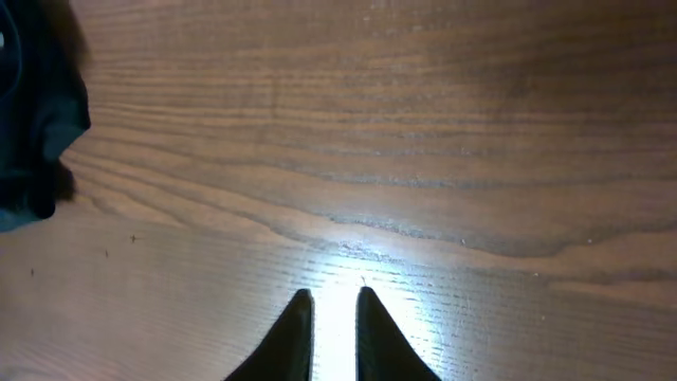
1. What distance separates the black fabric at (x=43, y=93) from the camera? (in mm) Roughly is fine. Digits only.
284
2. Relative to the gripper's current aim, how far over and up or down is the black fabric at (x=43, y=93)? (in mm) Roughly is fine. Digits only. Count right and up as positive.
-245, 26
